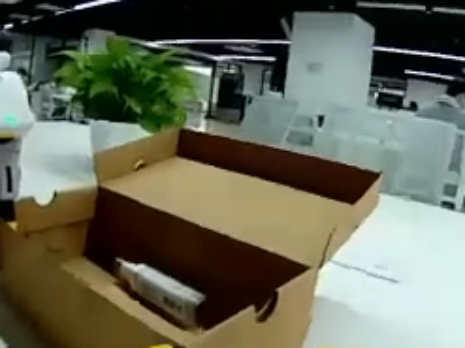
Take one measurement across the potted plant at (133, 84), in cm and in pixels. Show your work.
Physical span ~ 26.9 cm
Edges: (78, 104), (183, 68)
Span in pixels = sqrt((183 - 78)**2 + (104 - 68)**2) = 111 px
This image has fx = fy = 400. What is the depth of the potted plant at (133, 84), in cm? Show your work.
Depth = focal length * physical span / span in pixels = 400 * 26.9 / 111 = 96.9 cm
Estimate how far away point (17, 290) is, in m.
0.31
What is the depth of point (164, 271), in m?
0.41
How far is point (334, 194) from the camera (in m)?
0.45
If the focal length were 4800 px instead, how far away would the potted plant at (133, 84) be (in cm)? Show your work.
Depth = focal length * physical span / span in pixels = 4800 * 26.9 / 111 = 1163.2 cm
